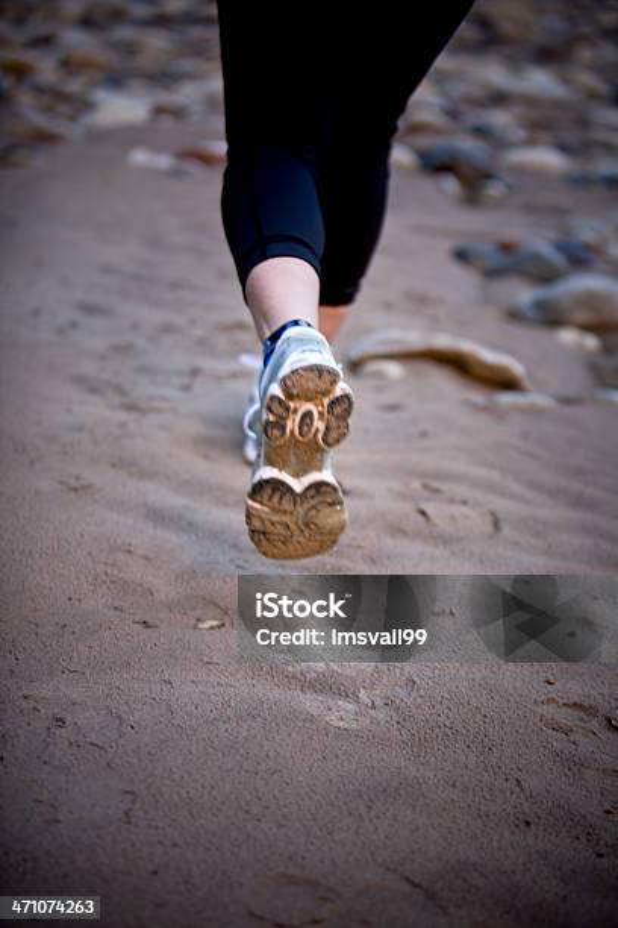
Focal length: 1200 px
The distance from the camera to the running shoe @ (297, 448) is 45 inches.
